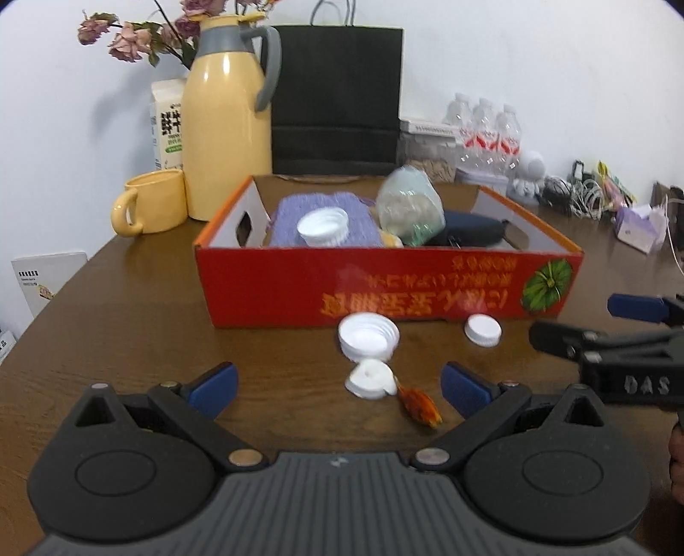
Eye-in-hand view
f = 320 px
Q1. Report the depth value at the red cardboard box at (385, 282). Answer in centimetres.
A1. 22.2cm.

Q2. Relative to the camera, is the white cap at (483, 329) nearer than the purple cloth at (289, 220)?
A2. Yes.

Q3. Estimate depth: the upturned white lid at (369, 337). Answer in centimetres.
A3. 21.4cm.

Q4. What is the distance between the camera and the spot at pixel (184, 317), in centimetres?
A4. 24.8cm.

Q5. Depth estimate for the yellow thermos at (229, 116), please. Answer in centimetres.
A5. 36.3cm.

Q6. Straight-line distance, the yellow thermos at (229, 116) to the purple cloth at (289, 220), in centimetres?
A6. 19.9cm.

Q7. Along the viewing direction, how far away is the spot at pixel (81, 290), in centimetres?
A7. 27.3cm.

